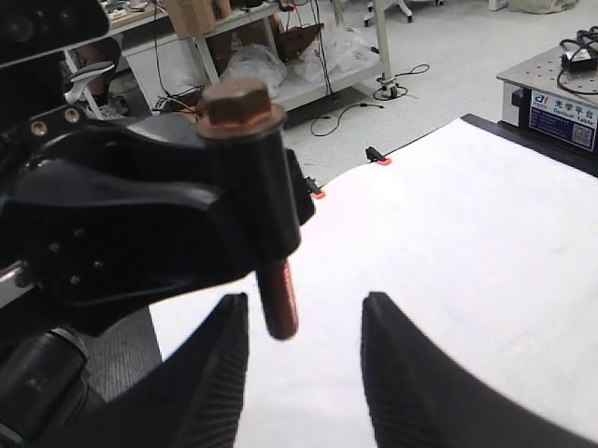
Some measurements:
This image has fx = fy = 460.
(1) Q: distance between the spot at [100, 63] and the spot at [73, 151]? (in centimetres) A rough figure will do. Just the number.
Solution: 215
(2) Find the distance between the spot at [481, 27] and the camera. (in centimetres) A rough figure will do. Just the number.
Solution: 299
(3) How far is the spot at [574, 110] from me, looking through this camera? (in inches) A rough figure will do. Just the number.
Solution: 27
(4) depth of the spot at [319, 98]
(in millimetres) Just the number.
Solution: 2701
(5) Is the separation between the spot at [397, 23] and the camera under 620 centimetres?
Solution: Yes.
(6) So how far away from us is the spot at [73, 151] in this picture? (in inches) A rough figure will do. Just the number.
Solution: 6
